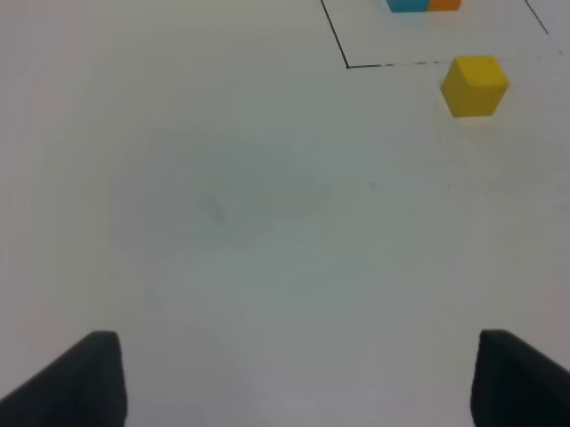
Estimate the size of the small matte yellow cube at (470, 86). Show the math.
True size ≈ 6.0 cm
Edges: (442, 86), (508, 86)
Size in the image = 508 − 442 = 66 px
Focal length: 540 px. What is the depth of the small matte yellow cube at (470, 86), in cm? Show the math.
Depth = focal length × true size ÷ size in the image = 540 × 6.0 ÷ 66 = 49.1 cm
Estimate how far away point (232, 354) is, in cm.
34.7
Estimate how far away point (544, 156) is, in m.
0.49
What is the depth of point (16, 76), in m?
0.47
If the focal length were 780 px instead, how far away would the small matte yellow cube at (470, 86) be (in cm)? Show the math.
Depth = focal length × true size ÷ size in the image = 780 × 6.0 ÷ 66 = 70.9 cm
